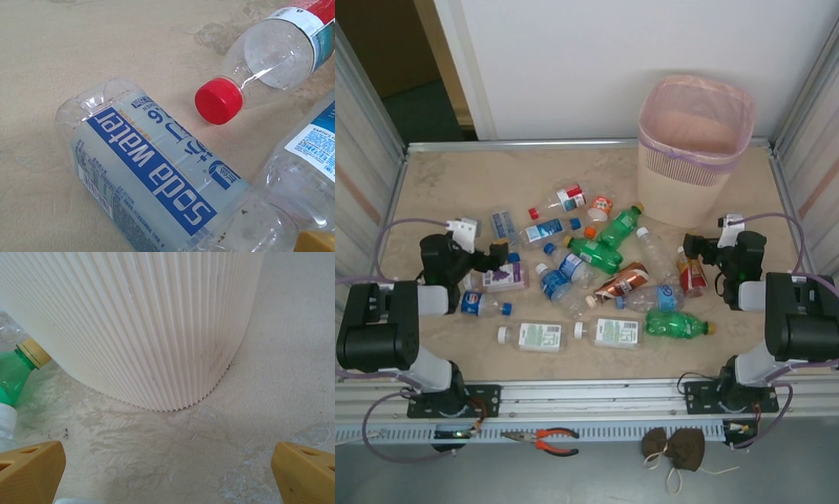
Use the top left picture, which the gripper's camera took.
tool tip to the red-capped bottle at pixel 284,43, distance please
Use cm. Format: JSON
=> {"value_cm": 20.2}
